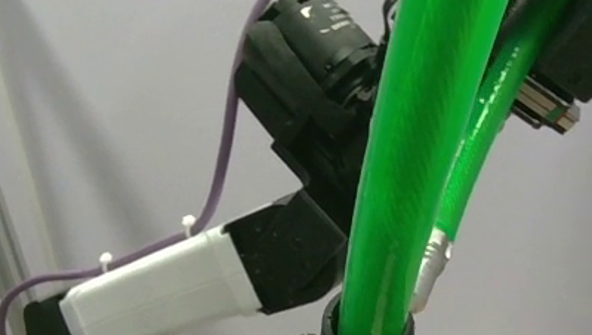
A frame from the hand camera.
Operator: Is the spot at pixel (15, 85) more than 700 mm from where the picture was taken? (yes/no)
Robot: yes
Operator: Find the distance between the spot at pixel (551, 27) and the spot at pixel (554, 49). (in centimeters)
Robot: approx. 0.7 cm
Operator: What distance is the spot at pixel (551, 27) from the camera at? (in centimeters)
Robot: approx. 21.0 cm
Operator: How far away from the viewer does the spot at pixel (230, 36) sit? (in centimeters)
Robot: approx. 79.3 cm
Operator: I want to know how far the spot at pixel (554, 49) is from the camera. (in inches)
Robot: approx. 8.3 in
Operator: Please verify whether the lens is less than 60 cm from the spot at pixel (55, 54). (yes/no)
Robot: no
